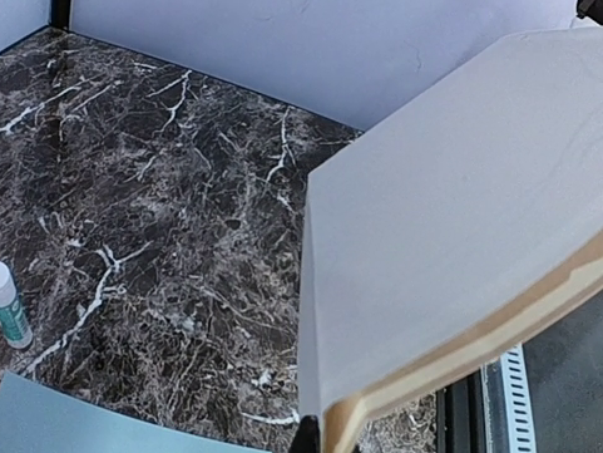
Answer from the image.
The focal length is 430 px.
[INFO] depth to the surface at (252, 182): 20.3 in
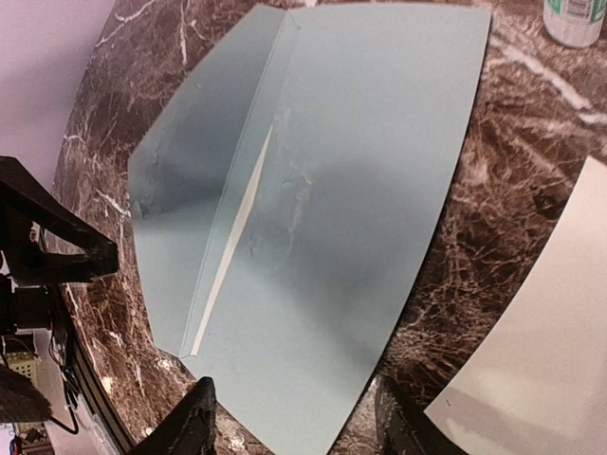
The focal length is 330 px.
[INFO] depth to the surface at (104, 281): 10.5 in
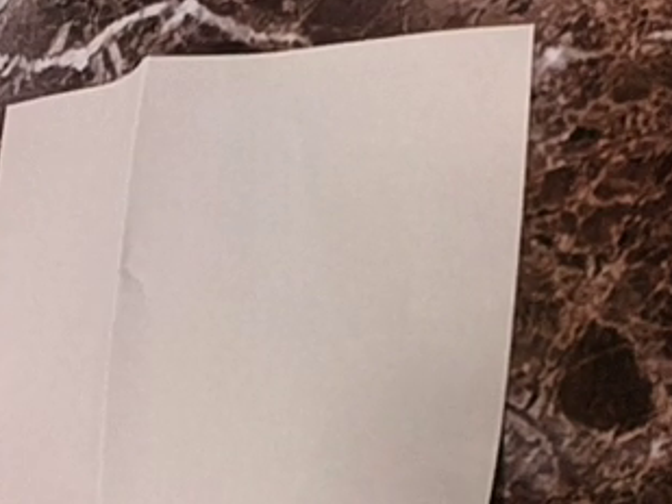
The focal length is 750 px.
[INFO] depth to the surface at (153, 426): 6.9 in
